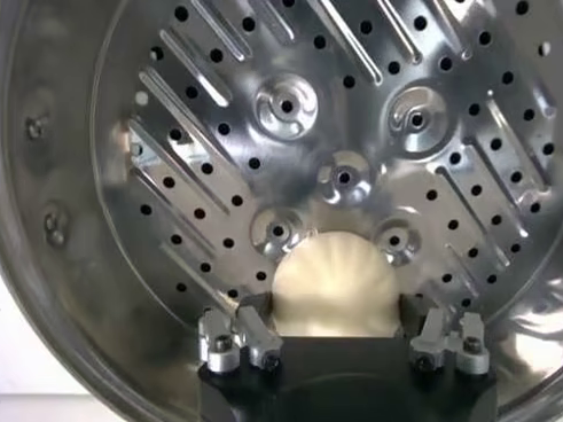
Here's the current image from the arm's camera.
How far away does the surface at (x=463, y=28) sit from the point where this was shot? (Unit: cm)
18.6 centimeters.
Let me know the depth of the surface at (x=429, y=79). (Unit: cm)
Depth: 19.5 centimeters.
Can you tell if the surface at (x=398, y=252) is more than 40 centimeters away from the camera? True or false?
false
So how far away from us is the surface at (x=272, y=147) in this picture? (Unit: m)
Somewhere near 0.214 meters.
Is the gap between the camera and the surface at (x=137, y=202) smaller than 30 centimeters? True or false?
true
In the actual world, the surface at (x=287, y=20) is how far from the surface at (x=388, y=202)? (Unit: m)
Around 0.113 meters, point to point.
